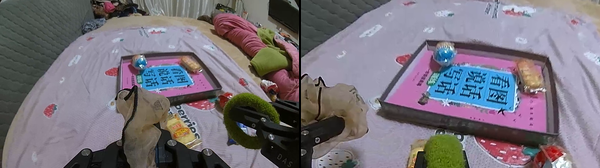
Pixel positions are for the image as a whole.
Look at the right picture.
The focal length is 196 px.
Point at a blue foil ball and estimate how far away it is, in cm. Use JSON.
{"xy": [444, 53], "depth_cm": 40.1}
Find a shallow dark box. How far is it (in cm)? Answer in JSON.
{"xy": [554, 95], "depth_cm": 31.6}
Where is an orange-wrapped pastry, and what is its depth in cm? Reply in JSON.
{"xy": [530, 76], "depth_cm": 35.0}
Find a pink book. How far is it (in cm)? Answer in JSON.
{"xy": [482, 104], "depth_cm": 34.4}
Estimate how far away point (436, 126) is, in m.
0.321
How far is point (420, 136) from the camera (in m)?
0.311
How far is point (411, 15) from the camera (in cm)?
66.6
